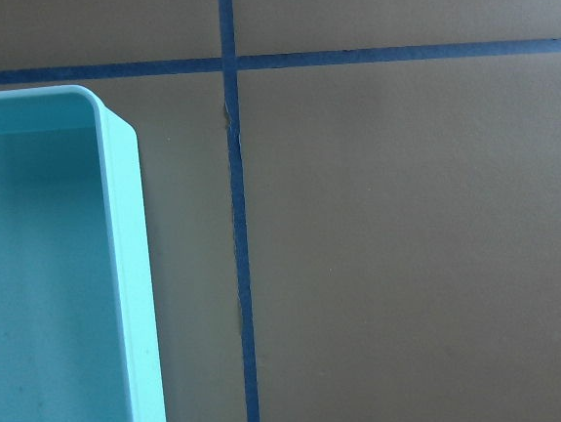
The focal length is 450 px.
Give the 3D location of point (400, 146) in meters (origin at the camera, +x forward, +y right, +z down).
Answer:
(0.349, 0.092, -0.050)

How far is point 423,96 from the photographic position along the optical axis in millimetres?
346

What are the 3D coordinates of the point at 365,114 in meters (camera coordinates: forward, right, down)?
(0.345, 0.065, -0.074)

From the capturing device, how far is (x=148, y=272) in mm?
337

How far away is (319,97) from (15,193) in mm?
240

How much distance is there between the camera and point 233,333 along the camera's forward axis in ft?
1.17

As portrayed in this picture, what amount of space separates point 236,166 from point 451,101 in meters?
0.17

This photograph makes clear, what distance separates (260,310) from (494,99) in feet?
0.80

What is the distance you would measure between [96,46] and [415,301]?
1.026 feet

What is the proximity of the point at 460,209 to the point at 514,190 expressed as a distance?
1.79 inches

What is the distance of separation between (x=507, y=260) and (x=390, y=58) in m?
0.18

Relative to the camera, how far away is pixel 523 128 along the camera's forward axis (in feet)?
1.16

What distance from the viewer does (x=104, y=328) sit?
0.35 meters

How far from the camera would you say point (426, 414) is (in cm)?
37.2

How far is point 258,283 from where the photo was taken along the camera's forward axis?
1.163 feet

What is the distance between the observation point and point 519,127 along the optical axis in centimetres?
35.2

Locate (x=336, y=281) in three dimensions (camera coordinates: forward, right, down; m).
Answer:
(0.357, 0.044, 0.056)

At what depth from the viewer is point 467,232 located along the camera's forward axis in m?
0.36
